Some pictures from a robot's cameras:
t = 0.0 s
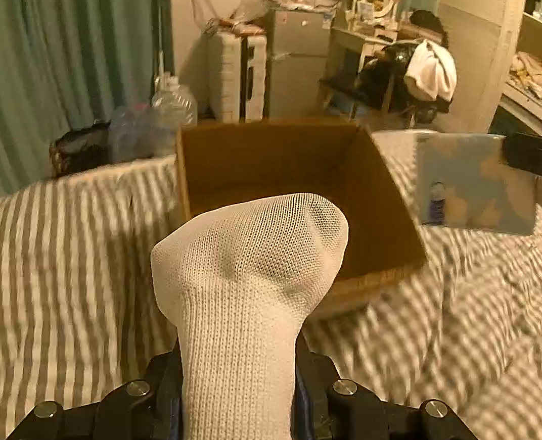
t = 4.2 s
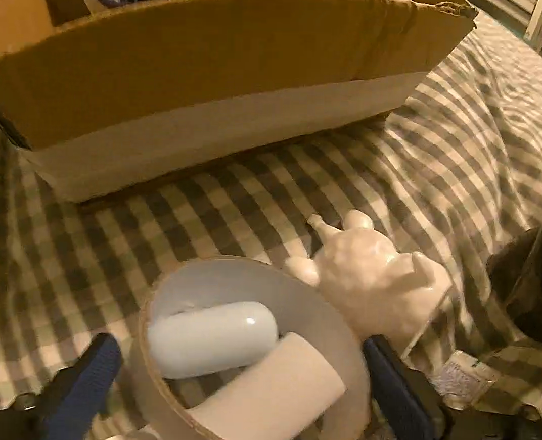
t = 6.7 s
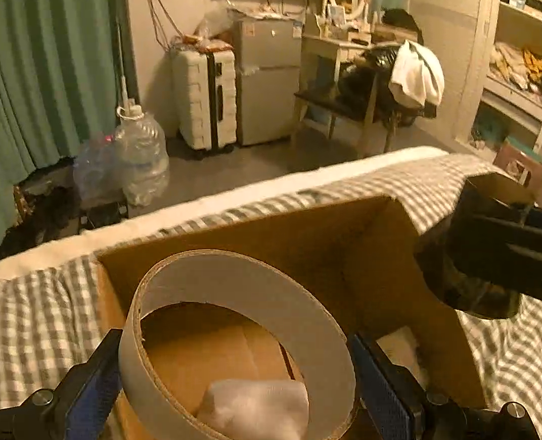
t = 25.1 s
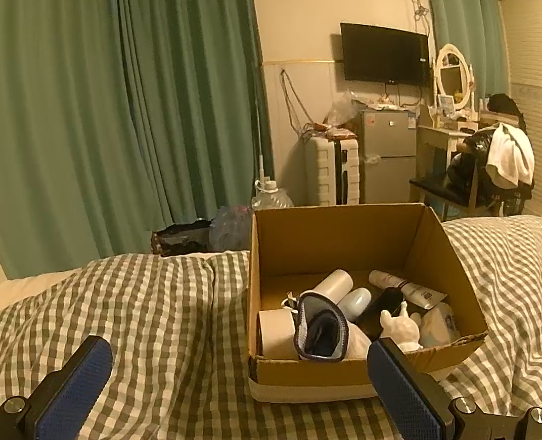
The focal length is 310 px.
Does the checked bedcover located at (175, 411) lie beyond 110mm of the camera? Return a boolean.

True

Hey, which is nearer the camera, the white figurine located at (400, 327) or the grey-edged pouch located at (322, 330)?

The grey-edged pouch

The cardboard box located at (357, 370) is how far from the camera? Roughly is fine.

214mm

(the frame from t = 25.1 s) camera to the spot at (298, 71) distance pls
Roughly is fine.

1971mm

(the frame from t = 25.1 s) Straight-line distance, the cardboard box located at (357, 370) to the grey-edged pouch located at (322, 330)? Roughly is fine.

44mm

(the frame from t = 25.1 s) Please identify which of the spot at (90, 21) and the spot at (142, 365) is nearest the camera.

The spot at (142, 365)

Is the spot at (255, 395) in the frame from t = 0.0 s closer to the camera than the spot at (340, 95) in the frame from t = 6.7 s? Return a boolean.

True

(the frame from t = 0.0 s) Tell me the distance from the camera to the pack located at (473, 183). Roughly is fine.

135mm

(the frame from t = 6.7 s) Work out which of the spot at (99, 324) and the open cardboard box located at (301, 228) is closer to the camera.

The open cardboard box located at (301, 228)

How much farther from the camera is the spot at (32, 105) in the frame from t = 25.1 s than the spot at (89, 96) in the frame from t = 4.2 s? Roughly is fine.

721mm

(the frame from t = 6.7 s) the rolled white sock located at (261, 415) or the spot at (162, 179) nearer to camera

The rolled white sock located at (261, 415)

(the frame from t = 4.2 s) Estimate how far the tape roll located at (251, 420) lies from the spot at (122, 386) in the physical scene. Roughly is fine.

61mm

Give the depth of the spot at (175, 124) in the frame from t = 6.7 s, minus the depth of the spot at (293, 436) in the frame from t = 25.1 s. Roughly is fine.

1694mm

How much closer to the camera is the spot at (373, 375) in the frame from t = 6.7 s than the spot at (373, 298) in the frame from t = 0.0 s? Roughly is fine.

226mm

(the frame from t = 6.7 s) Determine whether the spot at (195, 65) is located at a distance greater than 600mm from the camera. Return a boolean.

True

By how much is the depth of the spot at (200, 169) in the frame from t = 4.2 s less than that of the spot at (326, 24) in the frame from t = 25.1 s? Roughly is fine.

1703mm

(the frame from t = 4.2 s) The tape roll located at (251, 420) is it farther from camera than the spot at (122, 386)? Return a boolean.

False

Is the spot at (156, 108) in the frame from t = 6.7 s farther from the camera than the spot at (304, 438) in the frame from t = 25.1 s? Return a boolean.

True

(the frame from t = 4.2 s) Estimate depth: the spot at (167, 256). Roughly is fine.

136mm

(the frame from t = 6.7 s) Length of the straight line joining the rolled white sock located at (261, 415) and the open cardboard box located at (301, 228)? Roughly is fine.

127mm

